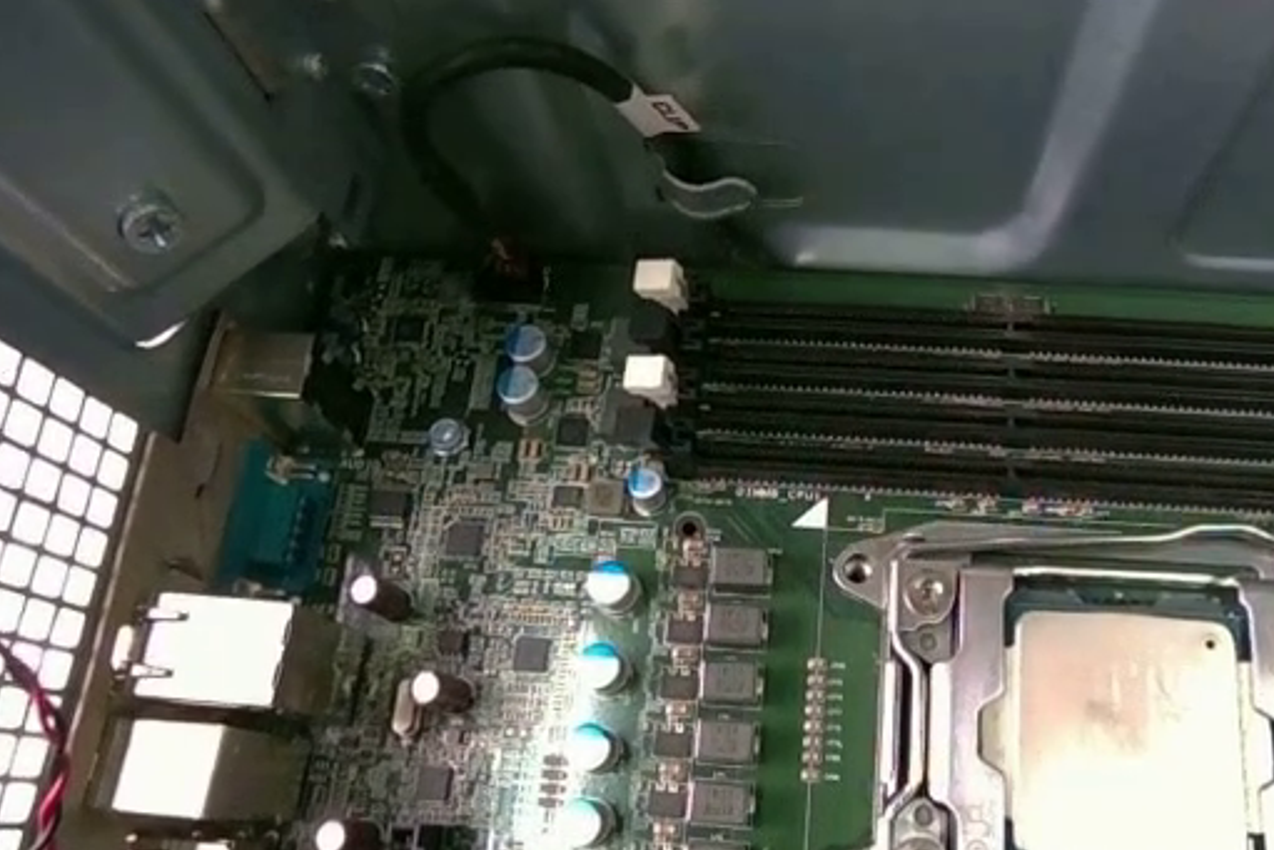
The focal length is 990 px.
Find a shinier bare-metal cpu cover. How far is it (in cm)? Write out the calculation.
Position in the image: (1123, 754)
Opposite edges: (981, 735), (1242, 744)
Apparent span = √((1242 − 981)² + (744 − 735)²) = 261 px
Actual span ≈ 4.4 cm
Depth = focal length × actual span ÷ apparent span = 990 × 4.4 ÷ 261 = 16.7 cm
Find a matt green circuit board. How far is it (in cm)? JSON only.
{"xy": [484, 641], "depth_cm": 18.2}
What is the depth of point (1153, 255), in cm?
19.2
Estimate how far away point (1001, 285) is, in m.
0.20
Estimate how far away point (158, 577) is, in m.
0.16
